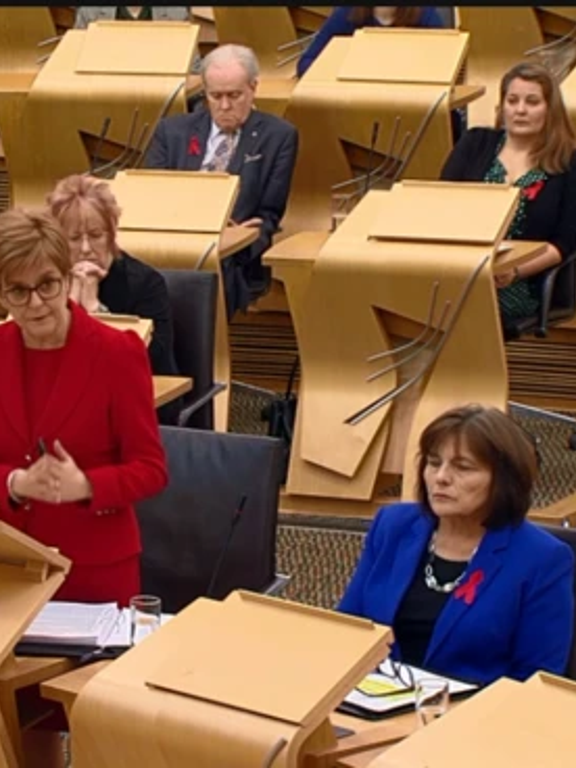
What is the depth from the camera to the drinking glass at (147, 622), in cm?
518.6
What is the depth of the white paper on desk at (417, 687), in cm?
489.3
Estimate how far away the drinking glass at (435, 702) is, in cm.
466.5
